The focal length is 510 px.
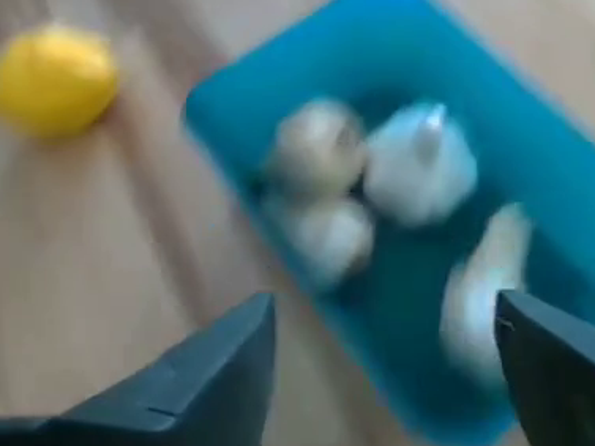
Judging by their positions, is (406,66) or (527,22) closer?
(406,66)

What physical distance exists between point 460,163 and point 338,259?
0.070 m

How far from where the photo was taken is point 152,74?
1.055ft

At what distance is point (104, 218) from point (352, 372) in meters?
0.157

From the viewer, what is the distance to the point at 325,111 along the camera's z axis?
0.230 m

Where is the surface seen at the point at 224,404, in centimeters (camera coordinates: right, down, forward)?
(-1.0, 2.5, 7.1)

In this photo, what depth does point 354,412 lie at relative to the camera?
0.228 meters

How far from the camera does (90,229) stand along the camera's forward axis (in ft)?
0.938

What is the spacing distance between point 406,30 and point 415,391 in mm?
174

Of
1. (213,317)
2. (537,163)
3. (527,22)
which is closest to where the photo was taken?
(537,163)

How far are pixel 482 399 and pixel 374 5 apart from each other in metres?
0.191

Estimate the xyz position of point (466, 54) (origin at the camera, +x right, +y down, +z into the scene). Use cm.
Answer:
(7.7, -7.7, 22.5)

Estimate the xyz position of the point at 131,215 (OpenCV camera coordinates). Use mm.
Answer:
(-88, -4, 286)

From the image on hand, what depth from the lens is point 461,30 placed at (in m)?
0.220

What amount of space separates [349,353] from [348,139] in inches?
3.91

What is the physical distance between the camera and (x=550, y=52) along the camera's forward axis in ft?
0.935

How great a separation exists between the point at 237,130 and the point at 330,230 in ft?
0.234

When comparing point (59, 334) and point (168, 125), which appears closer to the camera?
point (59, 334)

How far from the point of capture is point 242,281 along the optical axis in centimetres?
26.1

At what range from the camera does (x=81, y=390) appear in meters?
0.252

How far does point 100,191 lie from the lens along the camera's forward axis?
0.294m

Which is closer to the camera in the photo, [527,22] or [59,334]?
[59,334]

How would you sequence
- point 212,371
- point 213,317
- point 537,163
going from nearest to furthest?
point 212,371
point 537,163
point 213,317
